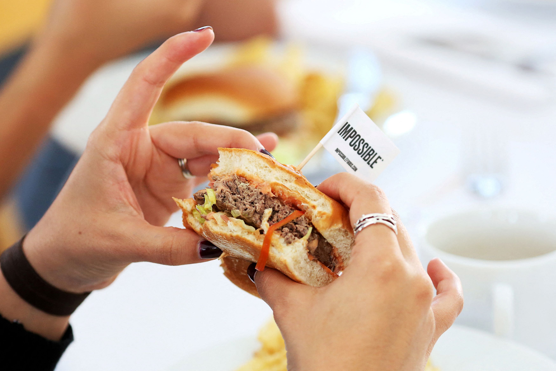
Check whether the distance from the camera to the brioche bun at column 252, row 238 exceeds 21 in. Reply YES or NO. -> NO
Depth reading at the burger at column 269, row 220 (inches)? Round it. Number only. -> 12
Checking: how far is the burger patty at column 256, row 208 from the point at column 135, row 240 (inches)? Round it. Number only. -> 3
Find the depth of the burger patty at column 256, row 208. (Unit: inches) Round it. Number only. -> 13
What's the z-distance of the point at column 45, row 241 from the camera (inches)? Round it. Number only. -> 14
